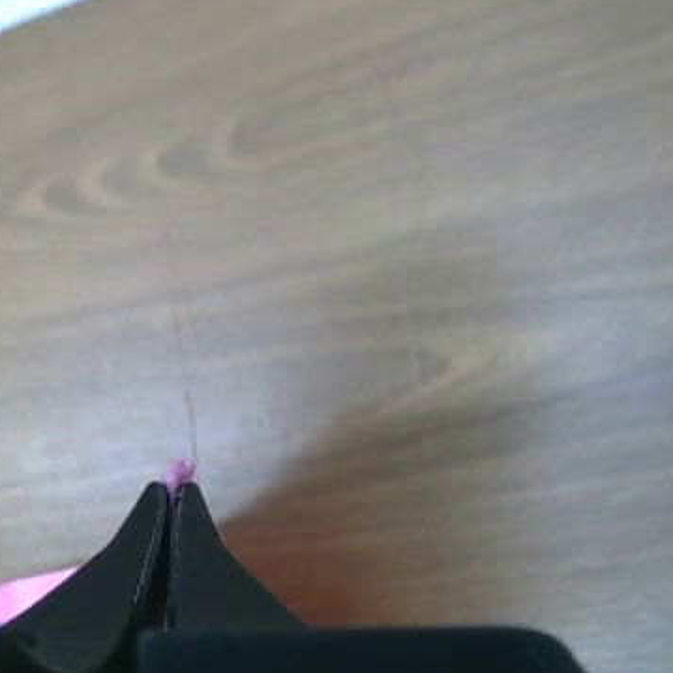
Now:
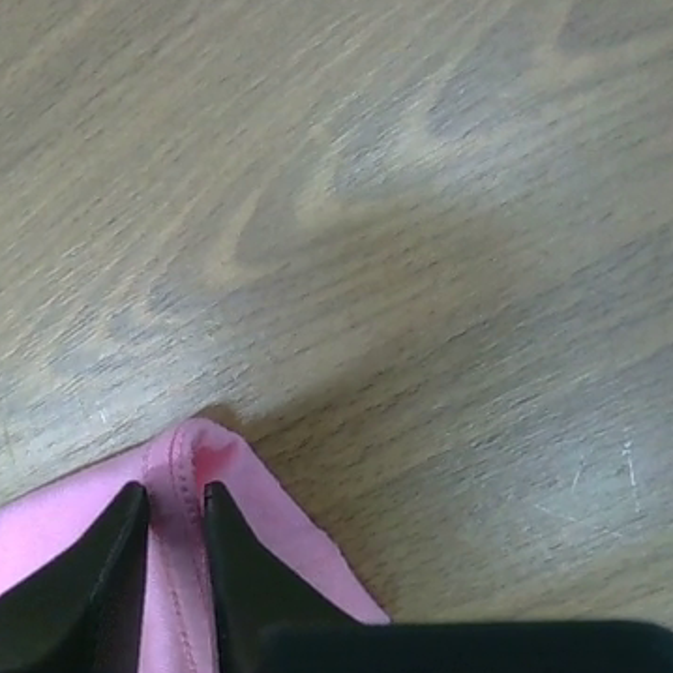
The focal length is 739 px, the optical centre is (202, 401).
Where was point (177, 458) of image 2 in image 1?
moved
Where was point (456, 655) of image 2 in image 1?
on the gripper
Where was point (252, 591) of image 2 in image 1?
on the gripper
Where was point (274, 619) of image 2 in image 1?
on the gripper
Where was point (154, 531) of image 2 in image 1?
on the gripper
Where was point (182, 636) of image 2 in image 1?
out of view
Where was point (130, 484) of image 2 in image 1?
on the gripper
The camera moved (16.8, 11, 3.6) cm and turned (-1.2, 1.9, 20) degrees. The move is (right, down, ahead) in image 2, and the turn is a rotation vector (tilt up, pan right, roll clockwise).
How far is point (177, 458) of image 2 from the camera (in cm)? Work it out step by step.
In image 1: it moved, so can't triangulate
Depth by eye ~ 15.3 cm
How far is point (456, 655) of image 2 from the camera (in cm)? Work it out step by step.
In image 1: it moves with the camera, so can't triangulate
Depth by eye ~ 3.3 cm
